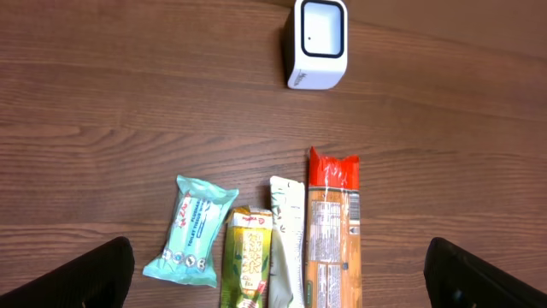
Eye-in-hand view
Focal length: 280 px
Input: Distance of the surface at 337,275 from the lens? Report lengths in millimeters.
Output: 371
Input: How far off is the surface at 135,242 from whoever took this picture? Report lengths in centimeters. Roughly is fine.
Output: 35
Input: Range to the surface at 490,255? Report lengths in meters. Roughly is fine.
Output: 0.50
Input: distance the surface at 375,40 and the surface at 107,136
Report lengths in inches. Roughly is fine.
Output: 20
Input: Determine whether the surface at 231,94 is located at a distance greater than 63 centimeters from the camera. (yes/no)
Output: no
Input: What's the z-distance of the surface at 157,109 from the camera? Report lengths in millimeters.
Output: 396
